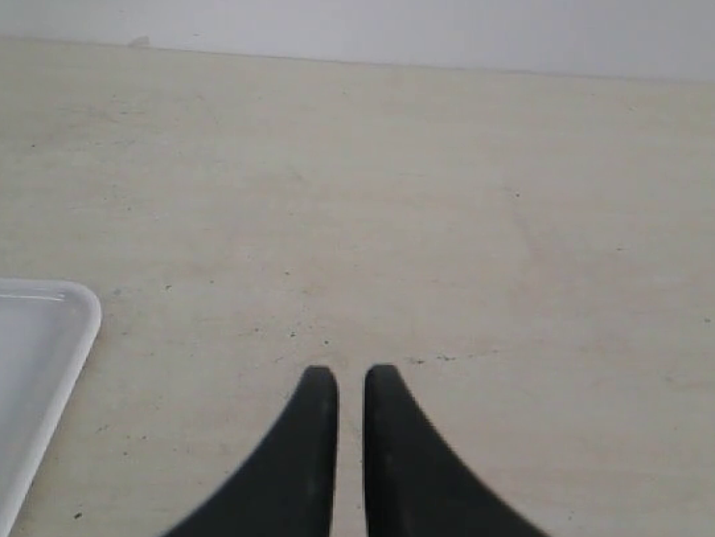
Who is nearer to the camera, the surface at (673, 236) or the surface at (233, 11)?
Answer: surface at (673, 236)
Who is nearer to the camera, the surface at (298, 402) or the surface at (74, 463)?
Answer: surface at (298, 402)
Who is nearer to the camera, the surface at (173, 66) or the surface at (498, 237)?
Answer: surface at (498, 237)
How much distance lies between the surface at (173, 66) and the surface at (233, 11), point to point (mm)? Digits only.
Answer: 81
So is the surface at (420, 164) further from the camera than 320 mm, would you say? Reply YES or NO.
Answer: YES.
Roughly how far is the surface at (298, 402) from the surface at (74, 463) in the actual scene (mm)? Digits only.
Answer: 242
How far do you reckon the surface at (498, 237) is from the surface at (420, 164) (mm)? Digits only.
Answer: 104
